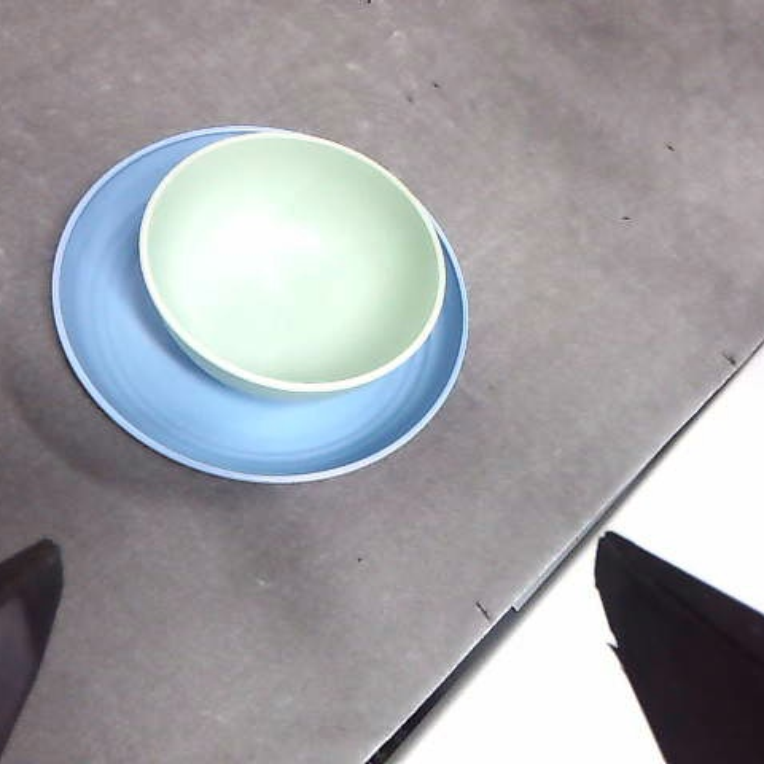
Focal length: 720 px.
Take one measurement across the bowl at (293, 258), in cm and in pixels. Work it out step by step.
Physical span ≈ 14.2 cm
Edges: (140, 264), (443, 264)
Apparent span = 443 - 140 = 303 px
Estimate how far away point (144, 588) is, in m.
0.303
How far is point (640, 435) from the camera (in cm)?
38.3
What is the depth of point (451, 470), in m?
0.355
